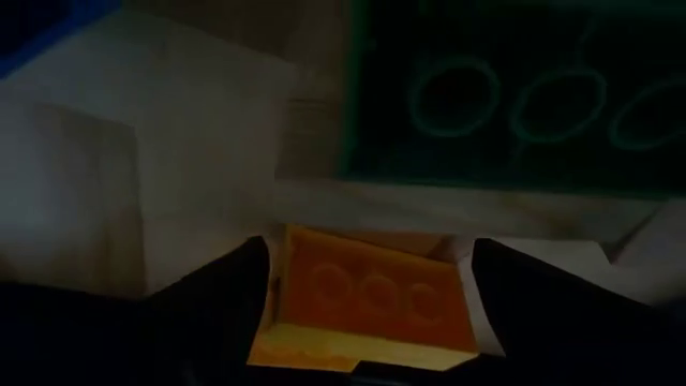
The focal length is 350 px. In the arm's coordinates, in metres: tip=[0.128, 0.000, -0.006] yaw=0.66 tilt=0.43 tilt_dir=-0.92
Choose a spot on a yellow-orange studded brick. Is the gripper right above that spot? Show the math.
Yellow-orange studded brick: pixel (369, 306)
Where the gripper would land: (377, 256)
Error right in the picture ≈ -0.003 m
Error up in the picture ≈ 0.000 m
Picture right, in the arm's axes = (cos(yaw), sin(yaw)) = (cos(0.66), sin(0.66)) = (0.790, 0.613)
Picture up, in the arm's axes = (-sin(yaw), cos(yaw)) = (-0.613, 0.790)
Move = error right × picture right + error up × picture up = -0.003 × (0.790, 0.613) + 0.000 × (-0.613, 0.790) = (-0.002, -0.002) m
Goal = tip + move = (0.128, 0.000) + (-0.002, -0.002) = (0.126, -0.002) m
Distance to move = √((-0.002)² + (-0.002)²) = 0.003 m
Lined up (within 0.02 m)? 0.003 < 0.02, so yes
